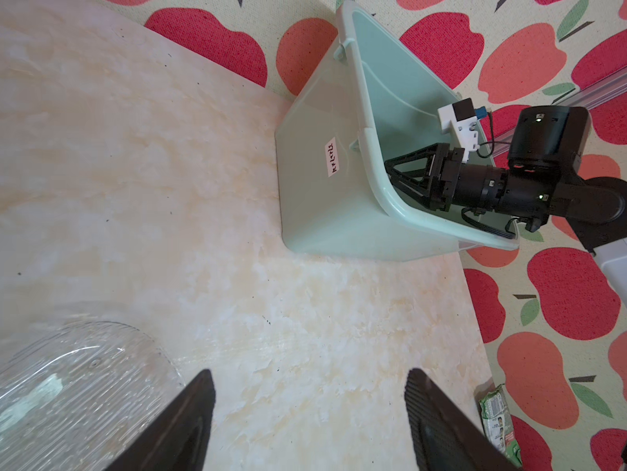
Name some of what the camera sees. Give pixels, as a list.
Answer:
- loose glass plate (55, 391)

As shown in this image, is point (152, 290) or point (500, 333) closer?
point (152, 290)

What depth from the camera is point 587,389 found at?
0.557 m

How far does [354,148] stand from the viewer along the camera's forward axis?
25.2 centimetres

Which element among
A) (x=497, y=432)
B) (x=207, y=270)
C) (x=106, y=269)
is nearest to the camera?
(x=106, y=269)

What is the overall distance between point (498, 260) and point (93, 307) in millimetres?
831

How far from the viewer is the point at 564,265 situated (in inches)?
23.65

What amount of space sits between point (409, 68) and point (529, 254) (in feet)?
1.808

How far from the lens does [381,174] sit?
0.718 feet

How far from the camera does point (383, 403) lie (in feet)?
1.311

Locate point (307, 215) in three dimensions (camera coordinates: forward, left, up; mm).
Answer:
(322, 8, 23)

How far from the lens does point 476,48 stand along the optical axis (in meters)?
0.467

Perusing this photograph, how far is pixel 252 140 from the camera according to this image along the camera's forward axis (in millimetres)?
395

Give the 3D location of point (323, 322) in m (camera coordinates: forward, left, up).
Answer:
(0.376, -0.014, -0.114)

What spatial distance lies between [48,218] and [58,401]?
5.52 inches

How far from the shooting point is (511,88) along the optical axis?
0.563 m

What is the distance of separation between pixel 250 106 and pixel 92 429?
398mm
